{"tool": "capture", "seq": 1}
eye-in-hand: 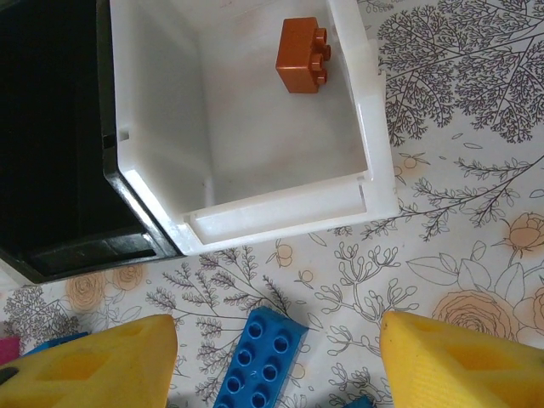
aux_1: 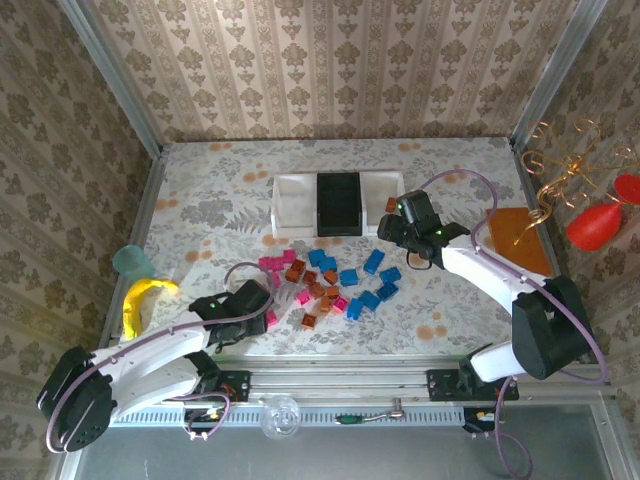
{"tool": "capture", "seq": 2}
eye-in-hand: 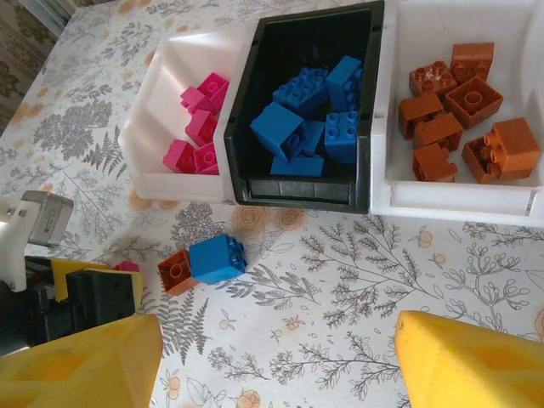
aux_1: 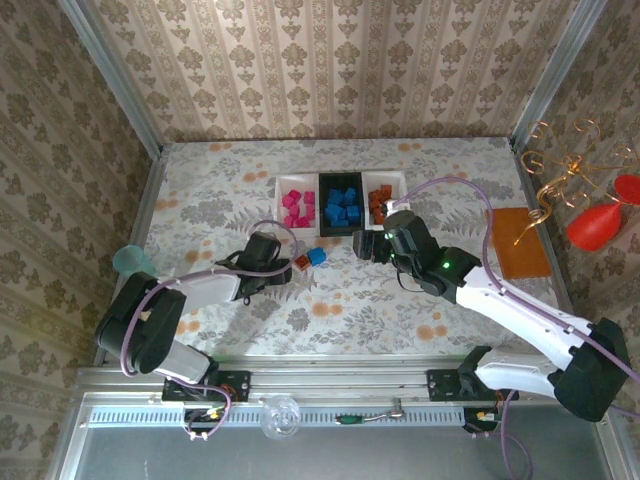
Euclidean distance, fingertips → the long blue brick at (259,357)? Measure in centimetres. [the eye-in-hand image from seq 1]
9.9 cm

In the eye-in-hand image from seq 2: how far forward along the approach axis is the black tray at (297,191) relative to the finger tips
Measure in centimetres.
19.3 cm

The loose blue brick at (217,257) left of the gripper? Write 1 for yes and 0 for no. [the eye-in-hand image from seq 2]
1

